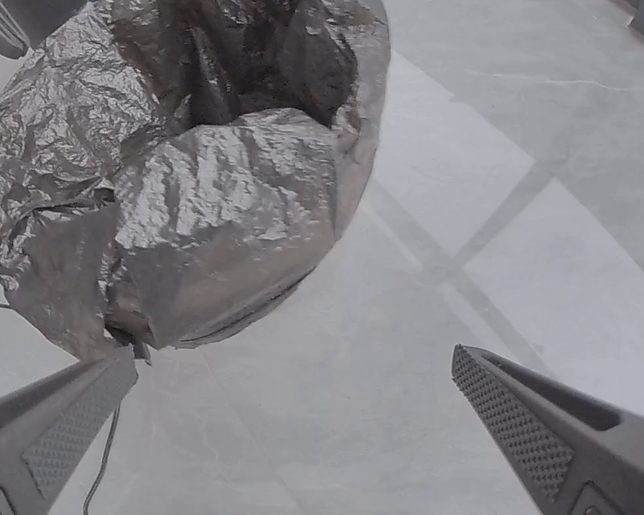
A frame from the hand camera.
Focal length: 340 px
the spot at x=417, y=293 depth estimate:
0.336 m
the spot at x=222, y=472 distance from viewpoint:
0.303 m
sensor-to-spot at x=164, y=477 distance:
0.303 m
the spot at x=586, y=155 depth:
0.352 m
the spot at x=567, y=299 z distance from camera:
0.317 m
